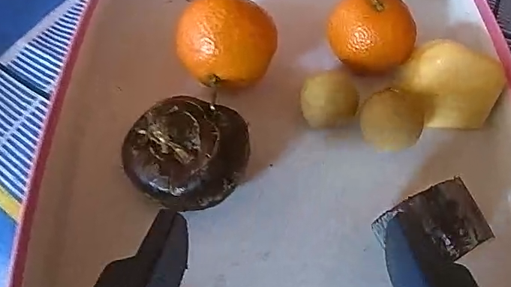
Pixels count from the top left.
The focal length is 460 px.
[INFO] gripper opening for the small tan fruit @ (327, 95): 0.9 in
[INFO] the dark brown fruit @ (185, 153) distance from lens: 6.0 in
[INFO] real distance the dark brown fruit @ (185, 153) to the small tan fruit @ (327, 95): 2.4 in
